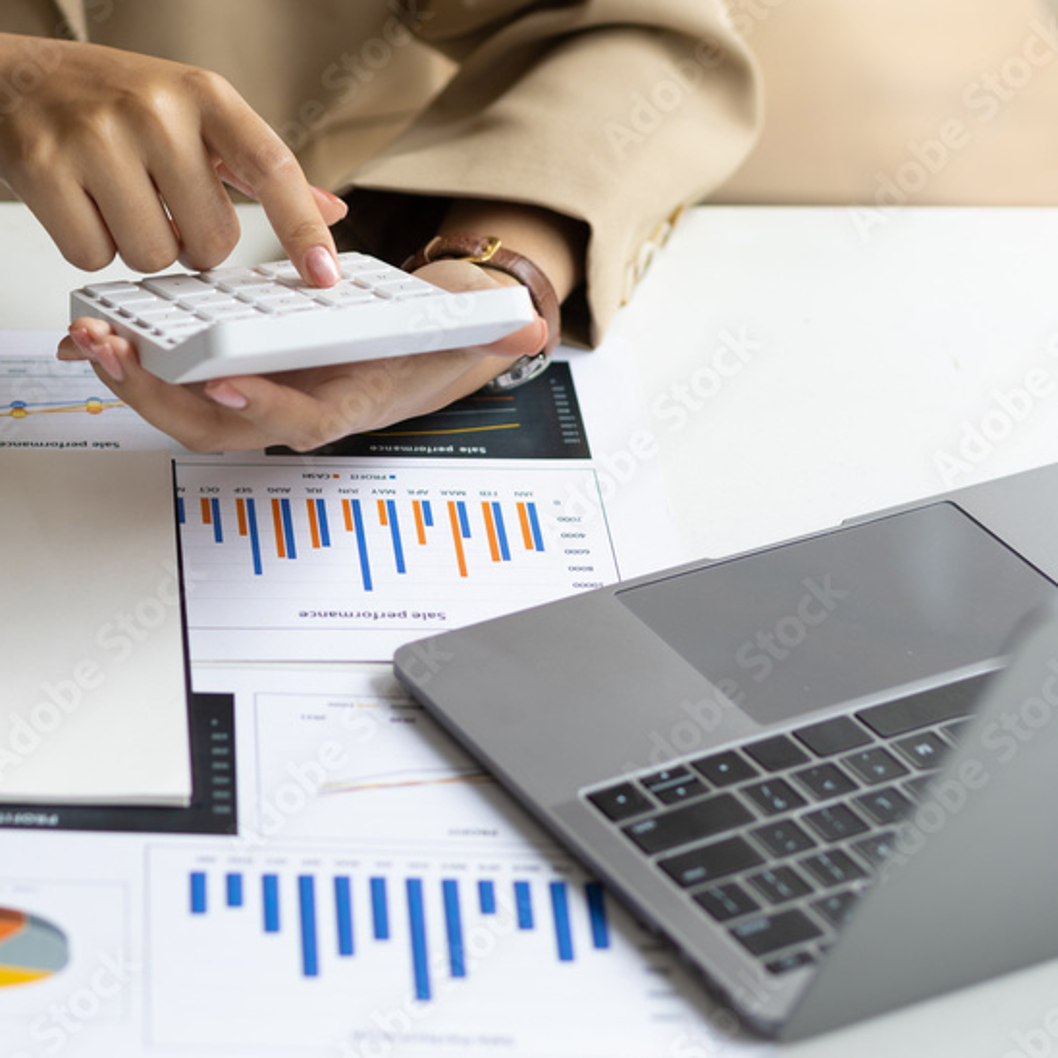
(1) How far off is the white calculator from whoever took this picture? Answer in a sentence.
Solution: The white calculator lies at roughly 75.7 cm from the camera.
(2) Point 405,873 is how far from the camera? Answer in a sentence.
Solution: The camera is separated from point 405,873 by 73.3 cm.
(3) Tell me the distance from the camera to point 465,740. Answer in a sentence.
Solution: In camera coordinates, point 465,740 has a depth of 76.2 cm.
(4) Depth reading at point 818,706? Answer in a sentence.
Solution: The distance from the camera to point 818,706 is 75.9 cm.
(5) How far do you reckon point 405,873 is from the white calculator at pixel 295,318? Answer in a sentence.
Solution: The vector from point 405,873 to the white calculator at pixel 295,318 has a length of 18.2 cm.
(6) Compute the depth of point 1035,523 in camera coordinates. Answer in a sentence.
Solution: Point 1035,523 lies at roughly 83.6 cm from the camera.
(7) Work out how far point 818,706 is from point 465,740. Answer in a sentence.
Solution: Taking depth into account, point 818,706 and point 465,740 are 11.6 cm apart.
